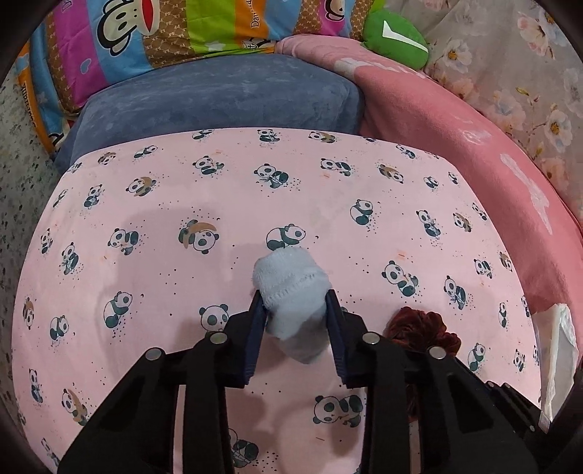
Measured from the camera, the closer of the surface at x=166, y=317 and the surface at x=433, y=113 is the surface at x=166, y=317.
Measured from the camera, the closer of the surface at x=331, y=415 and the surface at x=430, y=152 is the surface at x=331, y=415.
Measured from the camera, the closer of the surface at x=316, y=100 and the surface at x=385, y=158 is the surface at x=385, y=158.
